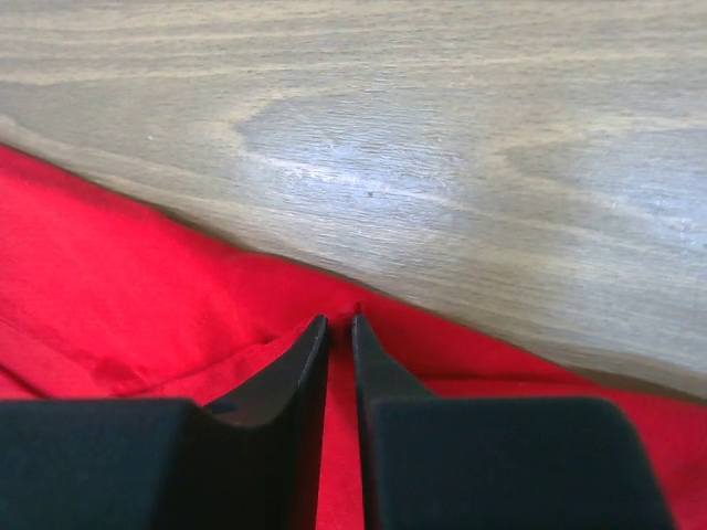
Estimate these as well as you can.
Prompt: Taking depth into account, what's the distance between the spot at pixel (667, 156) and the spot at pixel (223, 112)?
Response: 0.161 m.

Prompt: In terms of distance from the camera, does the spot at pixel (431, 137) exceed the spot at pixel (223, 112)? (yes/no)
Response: No.

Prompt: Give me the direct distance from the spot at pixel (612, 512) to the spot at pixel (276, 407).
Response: 0.054 m.

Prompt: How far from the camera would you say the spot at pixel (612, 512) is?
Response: 0.028 m.

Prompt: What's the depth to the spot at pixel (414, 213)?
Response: 0.157 m.

